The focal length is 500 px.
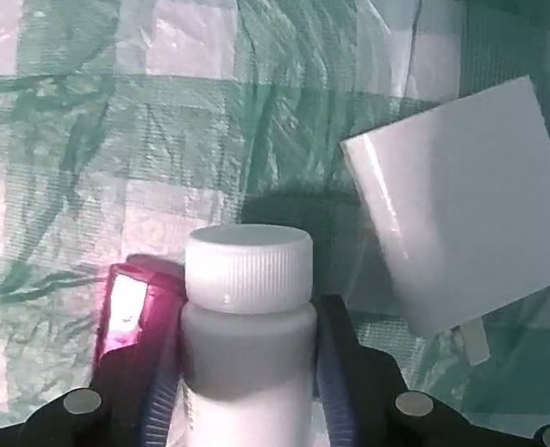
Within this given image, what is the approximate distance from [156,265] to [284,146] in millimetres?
49

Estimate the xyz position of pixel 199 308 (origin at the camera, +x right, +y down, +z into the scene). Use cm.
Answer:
(-1.6, 1.8, 10.5)

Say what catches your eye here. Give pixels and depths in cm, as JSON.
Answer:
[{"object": "white plastic bottle", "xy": [247, 349], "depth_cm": 10.1}]

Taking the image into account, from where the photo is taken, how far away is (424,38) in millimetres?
126

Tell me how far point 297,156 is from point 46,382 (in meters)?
0.110

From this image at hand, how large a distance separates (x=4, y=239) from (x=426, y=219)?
0.124 m

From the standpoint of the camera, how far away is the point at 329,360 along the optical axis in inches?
3.95

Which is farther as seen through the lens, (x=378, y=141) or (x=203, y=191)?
(x=203, y=191)

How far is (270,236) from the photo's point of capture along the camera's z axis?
10.9cm

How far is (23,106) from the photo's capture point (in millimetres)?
135

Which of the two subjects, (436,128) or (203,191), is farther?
(203,191)

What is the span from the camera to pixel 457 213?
0.106 meters

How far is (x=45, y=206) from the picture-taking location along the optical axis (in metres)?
0.139

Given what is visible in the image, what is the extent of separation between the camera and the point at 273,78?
5.15 inches

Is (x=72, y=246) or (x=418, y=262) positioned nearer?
(x=418, y=262)

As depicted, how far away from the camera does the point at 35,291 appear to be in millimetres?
143

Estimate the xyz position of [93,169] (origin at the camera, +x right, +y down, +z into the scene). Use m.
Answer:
(-0.053, -0.015, 0.137)
